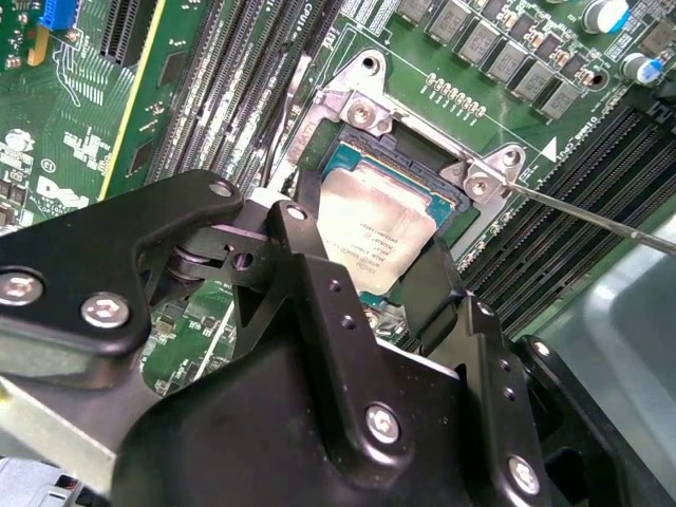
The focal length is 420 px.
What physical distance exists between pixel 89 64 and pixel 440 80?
0.364 feet

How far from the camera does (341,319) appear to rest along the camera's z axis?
0.077 metres

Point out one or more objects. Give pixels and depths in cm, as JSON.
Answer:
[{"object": "square black-framed socket", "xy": [423, 174], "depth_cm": 14.2}, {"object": "thin metal lever", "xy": [592, 219], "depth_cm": 10.2}]

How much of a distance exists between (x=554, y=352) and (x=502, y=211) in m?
0.054

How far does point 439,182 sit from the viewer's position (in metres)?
0.143

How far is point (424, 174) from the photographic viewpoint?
142 mm

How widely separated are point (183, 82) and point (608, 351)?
0.561ft

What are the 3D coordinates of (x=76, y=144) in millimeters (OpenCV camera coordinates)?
(-91, -38, 146)

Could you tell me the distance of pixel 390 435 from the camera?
61 mm

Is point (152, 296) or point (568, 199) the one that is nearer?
point (152, 296)

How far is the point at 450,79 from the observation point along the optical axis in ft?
0.421

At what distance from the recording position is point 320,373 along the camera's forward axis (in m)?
0.068

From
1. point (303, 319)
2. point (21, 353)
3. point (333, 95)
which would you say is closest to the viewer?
point (21, 353)

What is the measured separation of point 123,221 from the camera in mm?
79

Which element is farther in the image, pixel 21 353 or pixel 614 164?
pixel 614 164

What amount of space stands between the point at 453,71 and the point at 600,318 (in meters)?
0.108

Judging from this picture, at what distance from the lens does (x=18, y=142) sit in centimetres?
14.5

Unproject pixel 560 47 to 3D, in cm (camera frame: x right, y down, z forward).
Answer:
(6.6, -6.0, 12.2)
